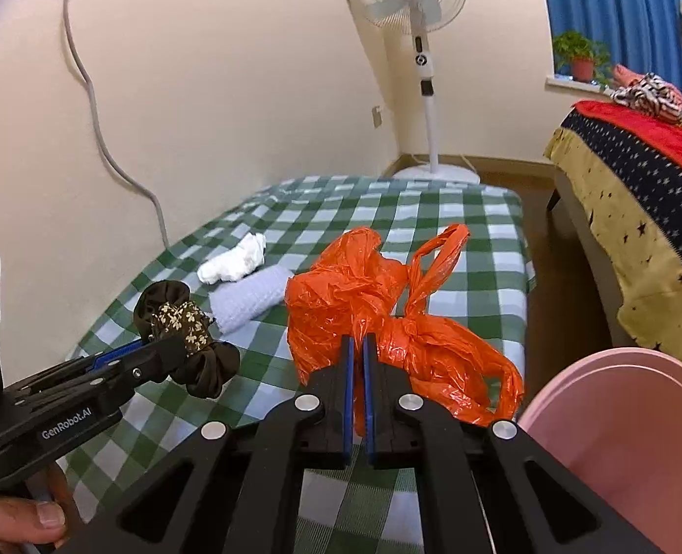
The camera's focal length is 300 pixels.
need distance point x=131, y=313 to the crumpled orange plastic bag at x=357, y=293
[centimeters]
About 32.7 centimeters.
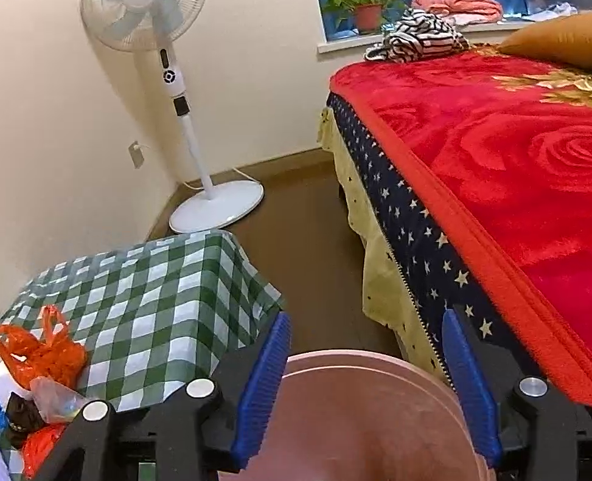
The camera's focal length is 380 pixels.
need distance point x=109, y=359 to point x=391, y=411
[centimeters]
About 31.5 centimeters.
